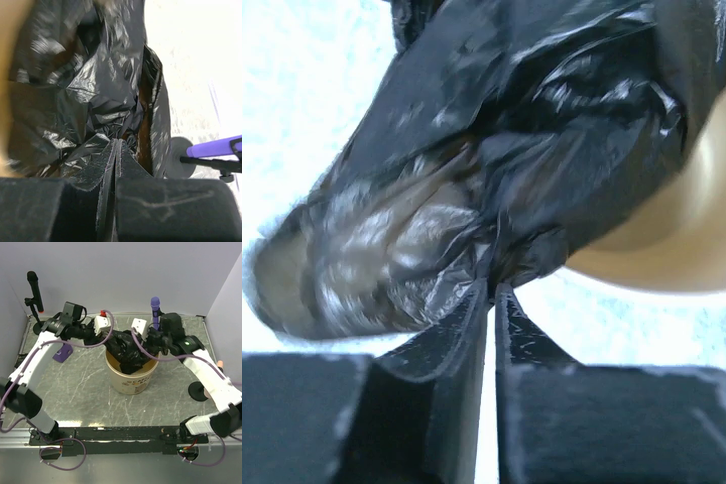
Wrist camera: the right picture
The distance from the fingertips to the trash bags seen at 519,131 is 59 millimeters.
